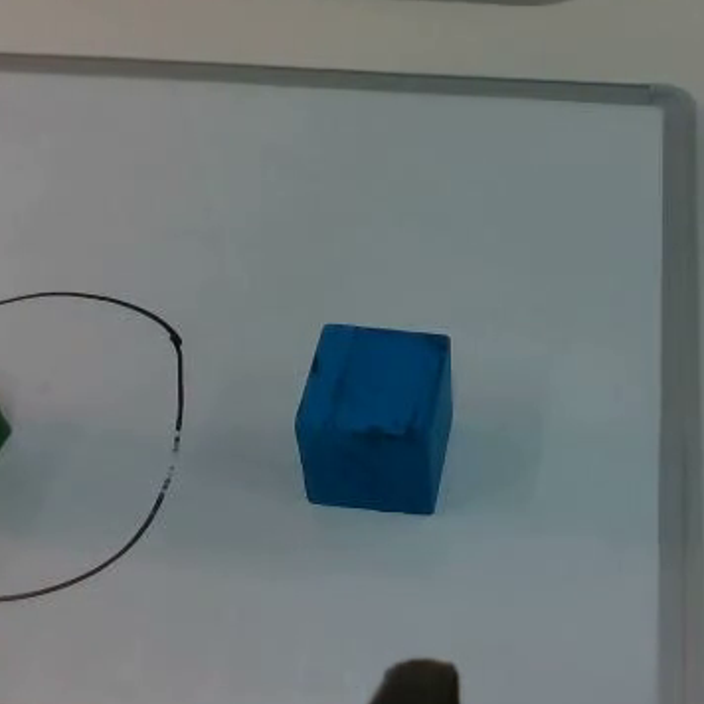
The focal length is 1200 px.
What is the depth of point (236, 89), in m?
0.638
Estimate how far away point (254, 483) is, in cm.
46.9
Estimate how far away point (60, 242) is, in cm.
56.1
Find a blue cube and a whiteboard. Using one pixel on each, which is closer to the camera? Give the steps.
Blue cube: at (376, 410), depth ≈ 42.8 cm
Whiteboard: at (165, 226), depth ≈ 56.8 cm
Compare the depths: 42.8 < 56.8
Closer to the camera: blue cube
